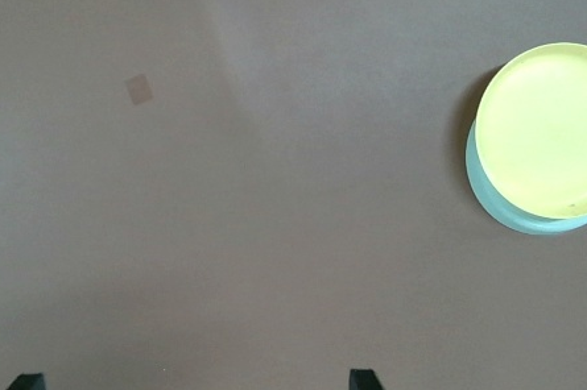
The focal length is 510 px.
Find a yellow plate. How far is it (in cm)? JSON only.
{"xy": [563, 119], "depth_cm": 54.0}
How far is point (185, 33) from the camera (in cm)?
56.4
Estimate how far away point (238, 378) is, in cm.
58.3
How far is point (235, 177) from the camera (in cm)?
57.1
